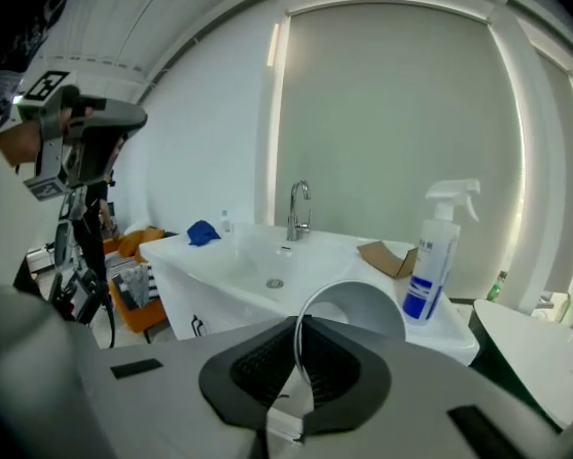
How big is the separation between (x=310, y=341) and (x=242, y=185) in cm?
87.4

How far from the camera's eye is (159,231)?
130.8 centimetres

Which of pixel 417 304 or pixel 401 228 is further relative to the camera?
pixel 401 228

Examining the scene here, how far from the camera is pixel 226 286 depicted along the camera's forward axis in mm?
291

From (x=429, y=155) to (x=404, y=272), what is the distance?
64.4 centimetres

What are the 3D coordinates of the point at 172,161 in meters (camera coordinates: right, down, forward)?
(-1.058, -0.637, 1.213)

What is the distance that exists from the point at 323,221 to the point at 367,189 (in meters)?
0.293

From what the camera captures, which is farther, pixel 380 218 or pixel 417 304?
pixel 380 218

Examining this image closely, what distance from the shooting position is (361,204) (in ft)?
2.426

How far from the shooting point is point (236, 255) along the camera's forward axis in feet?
2.436

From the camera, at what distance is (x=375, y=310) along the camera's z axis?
0.107 metres

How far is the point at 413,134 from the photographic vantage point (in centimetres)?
55.8

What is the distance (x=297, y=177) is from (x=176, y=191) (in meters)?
1.100

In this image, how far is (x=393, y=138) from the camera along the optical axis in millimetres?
609

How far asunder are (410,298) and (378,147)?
0.742m

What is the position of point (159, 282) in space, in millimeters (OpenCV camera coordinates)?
(-570, 225, 568)

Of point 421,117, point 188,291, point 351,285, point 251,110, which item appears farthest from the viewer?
point 251,110

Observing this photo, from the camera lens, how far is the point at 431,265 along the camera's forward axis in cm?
17.6

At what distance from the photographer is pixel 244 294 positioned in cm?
26.9

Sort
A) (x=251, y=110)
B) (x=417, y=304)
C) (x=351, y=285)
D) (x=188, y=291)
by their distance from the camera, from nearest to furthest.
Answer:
(x=351, y=285) < (x=417, y=304) < (x=188, y=291) < (x=251, y=110)

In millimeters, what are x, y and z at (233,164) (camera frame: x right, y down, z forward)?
(-317, -385, 862)

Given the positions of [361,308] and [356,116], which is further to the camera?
[356,116]

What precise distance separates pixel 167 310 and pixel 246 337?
2.811 ft
